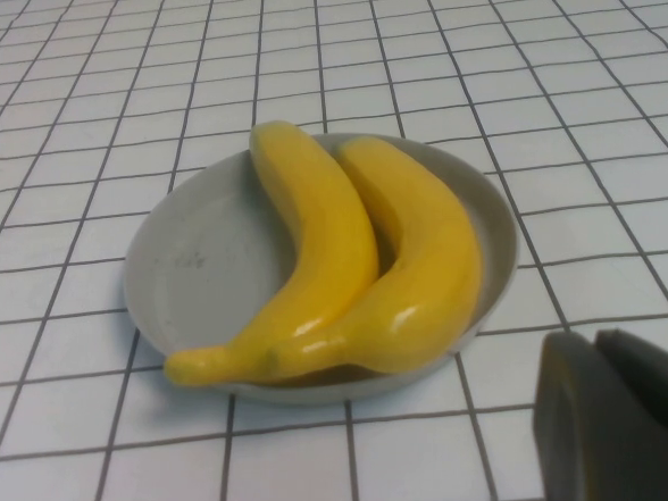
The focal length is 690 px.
I want to know how far the point at (27, 382) is from the camera. (Unit: meters) Digits only. 0.318
In this image, which is closer: the point at (115, 114) or the point at (206, 215)? point at (206, 215)
Is the point at (210, 7) farther from the camera than the point at (26, 298)? Yes
closest to cam between the point at (38, 214) and the point at (242, 389)? point at (242, 389)
Distance, the point at (115, 114) to the point at (27, 382) in meters? Digits only. 0.249
Distance from the point at (242, 389) to the point at (26, 298) in meters? Digits only. 0.152
